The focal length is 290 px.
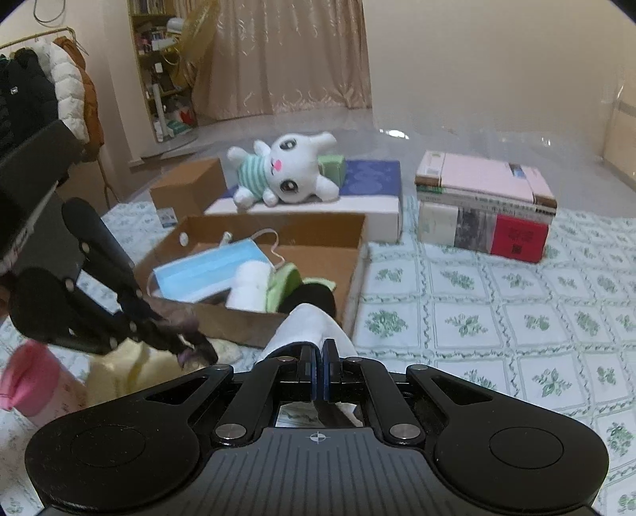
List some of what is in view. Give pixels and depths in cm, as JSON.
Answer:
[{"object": "yellow cloth", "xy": [119, 371], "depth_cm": 26.7}]

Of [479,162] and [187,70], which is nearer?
[479,162]

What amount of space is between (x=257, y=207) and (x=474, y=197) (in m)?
0.36

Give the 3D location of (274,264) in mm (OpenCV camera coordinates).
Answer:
(-67, -16, 467)

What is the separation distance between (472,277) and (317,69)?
1.86 meters

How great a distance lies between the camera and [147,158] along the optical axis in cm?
147.1

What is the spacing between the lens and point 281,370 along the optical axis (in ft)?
0.30

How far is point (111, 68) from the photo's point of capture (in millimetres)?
1117

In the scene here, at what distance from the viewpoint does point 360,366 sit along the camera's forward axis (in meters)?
0.09

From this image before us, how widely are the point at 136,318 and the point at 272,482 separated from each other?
0.694 feet

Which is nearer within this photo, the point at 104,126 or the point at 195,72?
the point at 104,126

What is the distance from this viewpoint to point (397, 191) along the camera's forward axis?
1.636 feet

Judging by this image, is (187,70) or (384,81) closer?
(384,81)

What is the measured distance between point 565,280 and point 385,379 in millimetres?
454

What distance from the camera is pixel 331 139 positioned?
0.48m

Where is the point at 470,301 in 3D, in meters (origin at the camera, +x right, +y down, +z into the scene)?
(0.200, 0.035, 0.351)

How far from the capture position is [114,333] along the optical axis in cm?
17.6

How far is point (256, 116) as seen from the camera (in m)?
1.86
